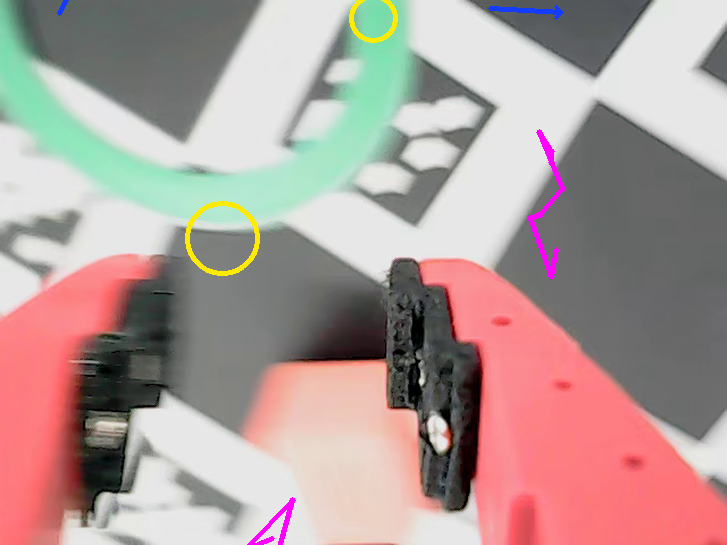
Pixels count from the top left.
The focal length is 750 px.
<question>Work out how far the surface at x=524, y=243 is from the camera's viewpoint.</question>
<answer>approximately 8.1 inches</answer>
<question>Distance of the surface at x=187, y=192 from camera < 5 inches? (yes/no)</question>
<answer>no</answer>
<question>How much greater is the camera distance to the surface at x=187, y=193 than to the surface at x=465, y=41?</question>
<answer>approximately 1.2 inches</answer>
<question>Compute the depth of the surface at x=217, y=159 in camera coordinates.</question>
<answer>approximately 8.5 inches</answer>
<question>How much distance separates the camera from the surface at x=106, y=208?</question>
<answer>approximately 9.0 inches</answer>
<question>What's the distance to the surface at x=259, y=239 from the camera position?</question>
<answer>approximately 8.8 inches</answer>
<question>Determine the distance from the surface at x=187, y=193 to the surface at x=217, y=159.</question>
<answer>approximately 0.6 inches</answer>
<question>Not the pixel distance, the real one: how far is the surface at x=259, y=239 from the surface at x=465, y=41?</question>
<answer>approximately 3.3 inches</answer>
